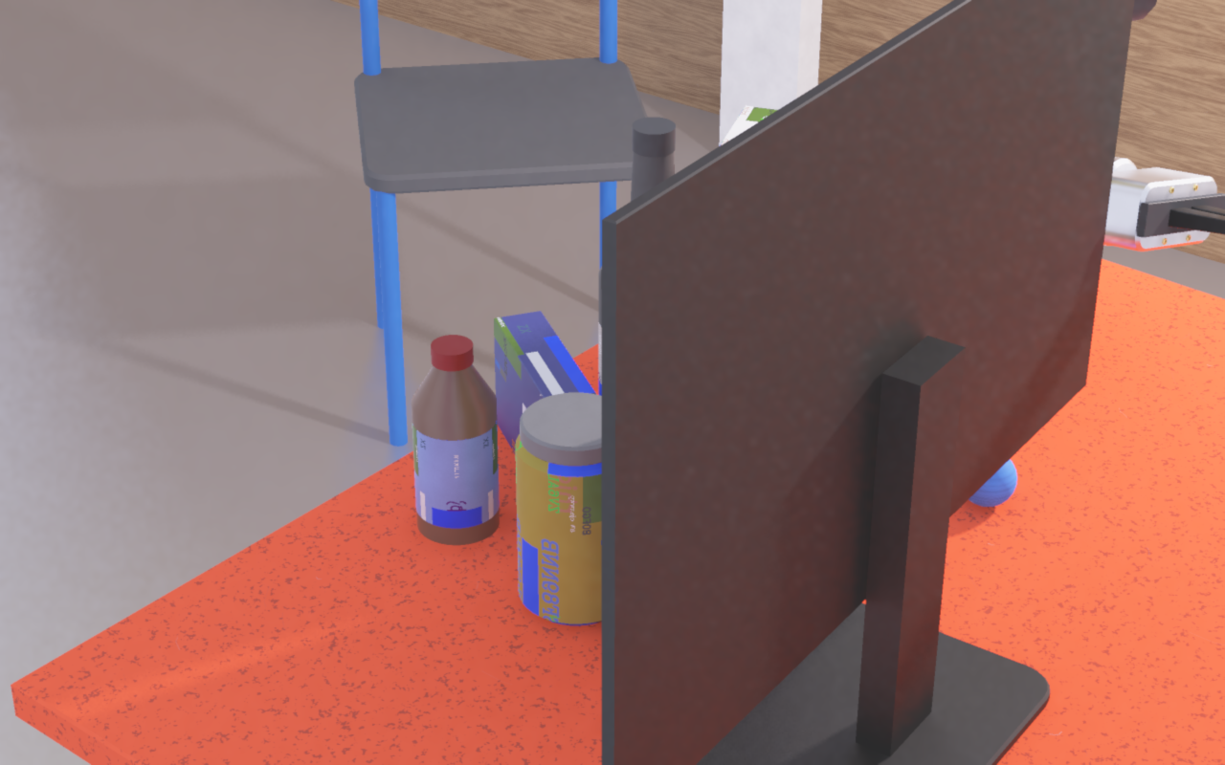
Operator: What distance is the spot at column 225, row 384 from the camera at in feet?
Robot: 12.0 feet, roughly.
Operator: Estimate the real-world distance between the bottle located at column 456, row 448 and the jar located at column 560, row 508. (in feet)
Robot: 0.4 feet or so.
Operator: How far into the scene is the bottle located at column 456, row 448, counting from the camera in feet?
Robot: Close to 5.2 feet.
